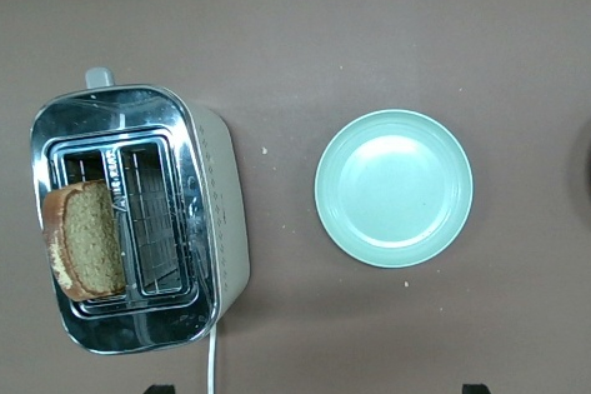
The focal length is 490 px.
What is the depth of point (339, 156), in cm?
61.2
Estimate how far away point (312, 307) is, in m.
0.639
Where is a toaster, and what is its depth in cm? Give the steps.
Pixel: (160, 150)
Edge pixels: (120, 85), (163, 347)
Size in the image = sqrt((163 - 120)^2 + (347 - 85)^2) = 266 px
Real size: about 24.3 cm
Depth = focal length * real size / size in the image = 490 * 24.3 / 266 = 44.8 cm
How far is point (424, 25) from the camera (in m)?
0.614
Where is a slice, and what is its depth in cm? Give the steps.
Pixel: (81, 240)
Edge pixels: (71, 184), (93, 298)
Size in the image = sqrt((93 - 71)^2 + (298 - 184)^2) = 116 px
Real size: about 10.2 cm
Depth = focal length * real size / size in the image = 490 * 10.2 / 116 = 43.1 cm
